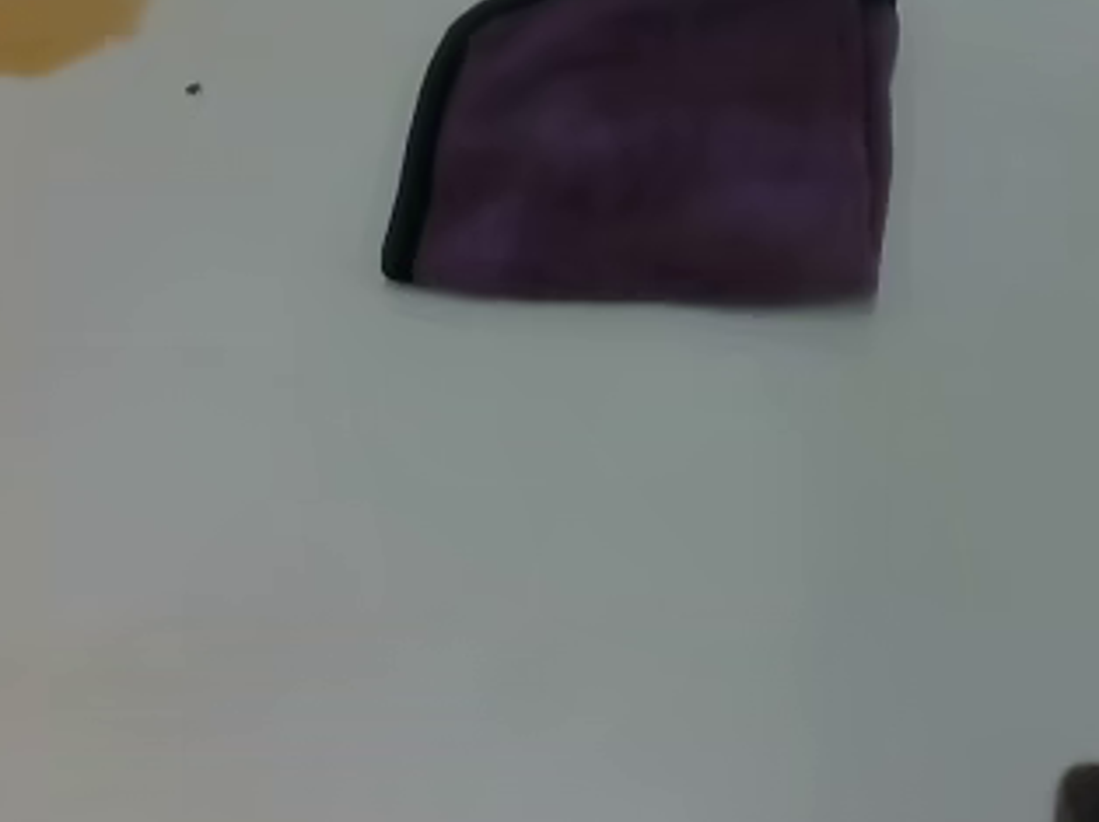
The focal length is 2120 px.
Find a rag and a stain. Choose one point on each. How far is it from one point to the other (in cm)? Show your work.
Rag: pixel (649, 127), depth ~ 57.5 cm
Stain: pixel (33, 12), depth ~ 61.0 cm
Offset in the image plane ~ 18.0 cm
Depth offset = 61.0 - 57.5 = 3.5 cm
Straight-line distance = sqrt(offset in the image plane**2 + depth offset**2) = sqrt(18.0**2 + 3.5**2) = 18.3 cm
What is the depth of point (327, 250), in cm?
56.8
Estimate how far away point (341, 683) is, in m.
0.502
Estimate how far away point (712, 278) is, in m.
0.558
